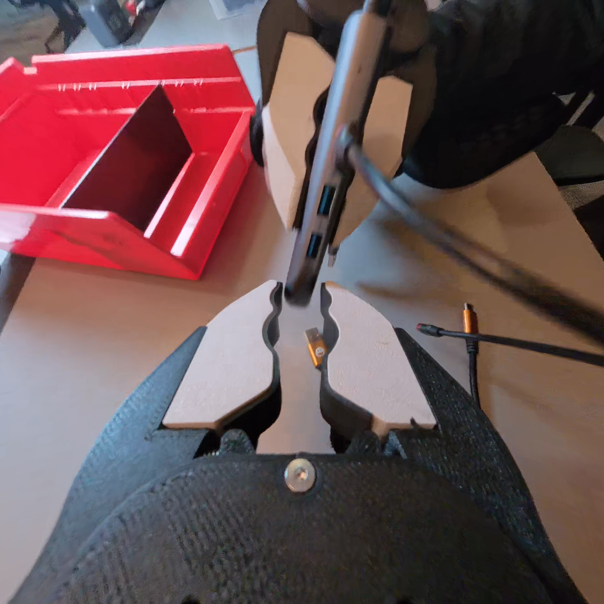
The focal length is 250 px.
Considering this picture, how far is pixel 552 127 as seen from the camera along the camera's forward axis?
0.844 ft

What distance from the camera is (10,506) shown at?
0.19m

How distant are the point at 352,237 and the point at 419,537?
0.773 feet

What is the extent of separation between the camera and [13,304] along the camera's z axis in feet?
0.90

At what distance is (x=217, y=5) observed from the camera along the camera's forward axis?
0.50 metres

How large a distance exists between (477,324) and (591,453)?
97 mm

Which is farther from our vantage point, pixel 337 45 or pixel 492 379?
pixel 492 379

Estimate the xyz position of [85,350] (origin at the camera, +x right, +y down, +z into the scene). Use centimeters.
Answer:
(-20.4, 4.6, 23.8)

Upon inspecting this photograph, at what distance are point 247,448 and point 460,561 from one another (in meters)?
0.04

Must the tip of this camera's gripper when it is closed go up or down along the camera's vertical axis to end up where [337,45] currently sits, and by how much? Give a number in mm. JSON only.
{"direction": "up", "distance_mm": 120}

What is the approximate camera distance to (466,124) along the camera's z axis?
10.49 inches

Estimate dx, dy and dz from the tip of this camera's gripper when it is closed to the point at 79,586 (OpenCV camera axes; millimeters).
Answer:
(-32, 51, -107)

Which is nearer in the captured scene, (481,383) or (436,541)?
(436,541)

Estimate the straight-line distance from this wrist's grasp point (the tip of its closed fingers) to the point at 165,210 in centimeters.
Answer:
24.5

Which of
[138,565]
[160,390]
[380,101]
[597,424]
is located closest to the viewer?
[138,565]

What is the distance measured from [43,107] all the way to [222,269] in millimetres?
331

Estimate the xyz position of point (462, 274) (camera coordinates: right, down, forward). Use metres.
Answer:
(0.139, -0.024, 0.219)

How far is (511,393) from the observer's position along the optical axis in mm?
177

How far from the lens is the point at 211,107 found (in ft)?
0.93

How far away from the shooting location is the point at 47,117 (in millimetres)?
325

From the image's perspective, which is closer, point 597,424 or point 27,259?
point 597,424

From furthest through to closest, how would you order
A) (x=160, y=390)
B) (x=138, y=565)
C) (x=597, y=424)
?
(x=597, y=424), (x=160, y=390), (x=138, y=565)

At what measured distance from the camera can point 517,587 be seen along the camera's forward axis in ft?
0.12

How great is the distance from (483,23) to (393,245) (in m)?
0.19

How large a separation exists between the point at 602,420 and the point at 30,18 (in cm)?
574.4

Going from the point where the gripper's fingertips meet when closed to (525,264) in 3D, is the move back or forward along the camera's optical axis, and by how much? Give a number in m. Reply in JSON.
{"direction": "forward", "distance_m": 0.070}

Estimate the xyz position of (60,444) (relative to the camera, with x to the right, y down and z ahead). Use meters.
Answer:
(-0.195, 0.115, 0.205)
